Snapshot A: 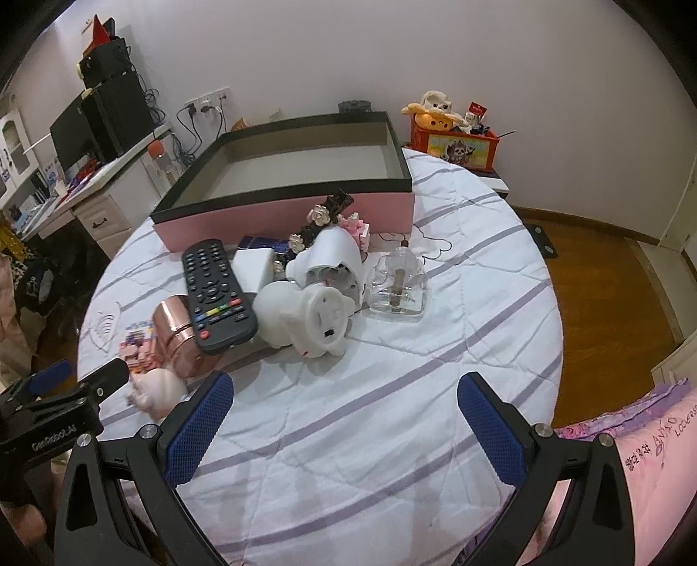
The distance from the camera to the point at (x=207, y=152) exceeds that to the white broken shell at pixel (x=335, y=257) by 0.151 meters.
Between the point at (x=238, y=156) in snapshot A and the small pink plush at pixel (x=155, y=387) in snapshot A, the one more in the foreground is the small pink plush at pixel (x=155, y=387) in snapshot A.
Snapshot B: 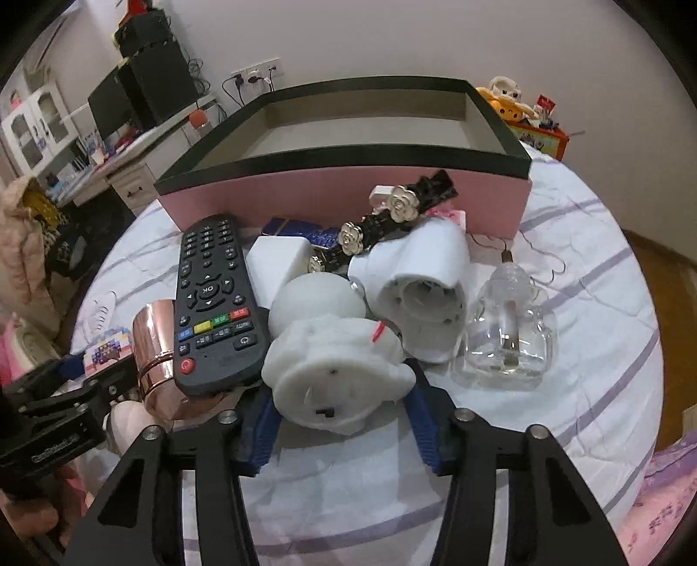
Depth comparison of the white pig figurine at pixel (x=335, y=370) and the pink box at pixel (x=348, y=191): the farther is the pink box.
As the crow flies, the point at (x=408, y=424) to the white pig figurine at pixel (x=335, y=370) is 0.048 meters.
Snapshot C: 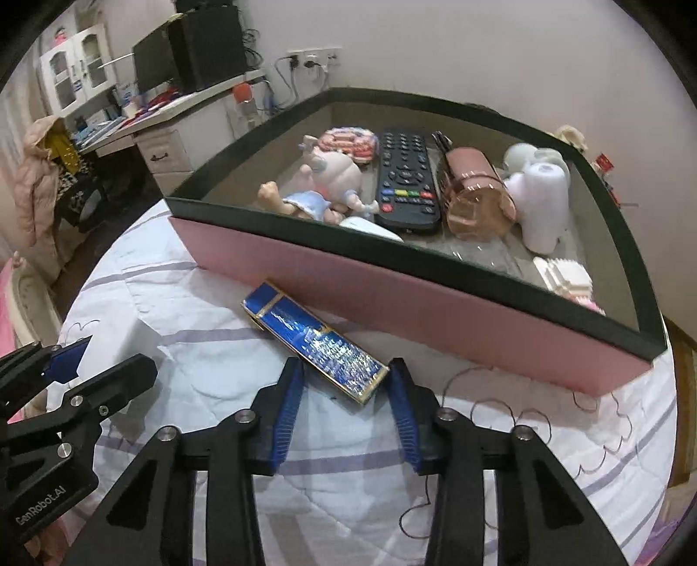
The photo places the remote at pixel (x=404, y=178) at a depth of 0.179 meters.
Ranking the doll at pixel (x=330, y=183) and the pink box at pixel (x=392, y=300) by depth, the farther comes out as the doll.
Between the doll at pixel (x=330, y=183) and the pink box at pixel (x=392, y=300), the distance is 0.089 meters.
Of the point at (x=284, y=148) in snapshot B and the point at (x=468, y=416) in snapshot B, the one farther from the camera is the point at (x=284, y=148) in snapshot B.
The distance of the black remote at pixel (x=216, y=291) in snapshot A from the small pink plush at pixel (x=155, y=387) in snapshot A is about 0.086 meters.
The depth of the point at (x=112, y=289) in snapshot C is 0.158 meters.
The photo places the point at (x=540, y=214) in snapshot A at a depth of 1.250 meters.
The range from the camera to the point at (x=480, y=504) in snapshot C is 0.042 meters.
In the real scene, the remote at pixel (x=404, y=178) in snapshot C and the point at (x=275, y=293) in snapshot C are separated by 0.125 meters, point to point.
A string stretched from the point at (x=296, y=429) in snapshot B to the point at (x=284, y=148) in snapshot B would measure 0.281 meters.
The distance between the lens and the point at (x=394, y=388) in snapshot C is 0.102 meters.
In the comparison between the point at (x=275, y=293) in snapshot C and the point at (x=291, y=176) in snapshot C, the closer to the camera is the point at (x=275, y=293) in snapshot C.
